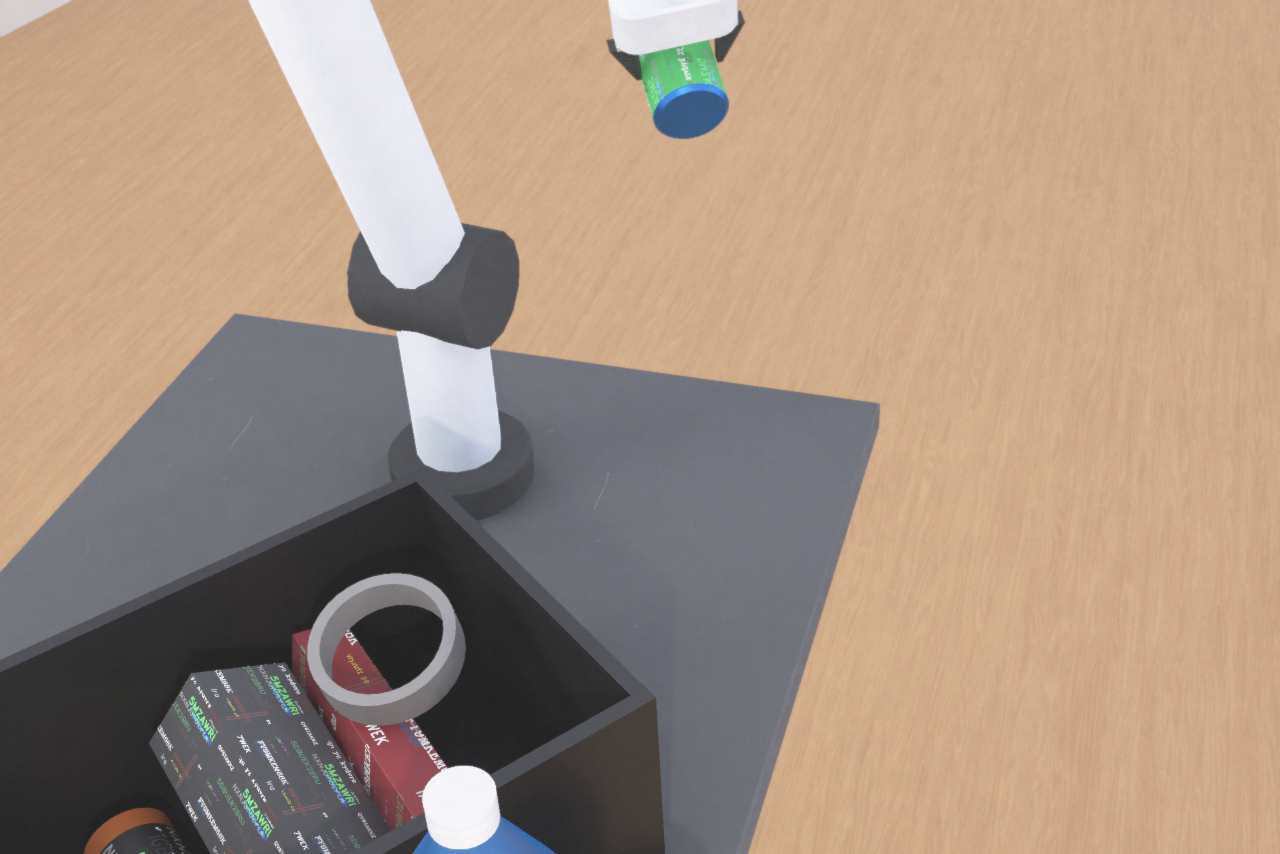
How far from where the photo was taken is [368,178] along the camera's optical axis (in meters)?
1.06

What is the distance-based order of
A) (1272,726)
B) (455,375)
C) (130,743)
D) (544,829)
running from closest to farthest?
(544,829) < (130,743) < (455,375) < (1272,726)

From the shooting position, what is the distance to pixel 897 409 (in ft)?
9.23

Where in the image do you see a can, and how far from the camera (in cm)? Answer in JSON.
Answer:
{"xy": [684, 90], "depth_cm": 148.4}

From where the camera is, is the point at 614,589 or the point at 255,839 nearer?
the point at 255,839

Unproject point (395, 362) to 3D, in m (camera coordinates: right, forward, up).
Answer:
(-0.222, 1.448, 0.059)

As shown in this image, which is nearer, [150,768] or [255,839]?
[255,839]

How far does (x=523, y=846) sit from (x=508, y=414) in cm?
67.9

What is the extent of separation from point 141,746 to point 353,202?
382 millimetres

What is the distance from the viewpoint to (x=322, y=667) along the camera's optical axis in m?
0.94

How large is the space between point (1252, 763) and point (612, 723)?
156.2 centimetres

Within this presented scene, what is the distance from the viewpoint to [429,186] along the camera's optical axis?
1.09 meters

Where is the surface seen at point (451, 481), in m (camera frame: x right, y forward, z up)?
(-0.148, 1.251, -0.043)

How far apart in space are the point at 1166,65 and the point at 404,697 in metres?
3.42

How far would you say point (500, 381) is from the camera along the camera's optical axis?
1.42m

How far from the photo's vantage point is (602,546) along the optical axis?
123.4cm

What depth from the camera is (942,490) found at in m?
2.63

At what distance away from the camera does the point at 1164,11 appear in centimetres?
411.3
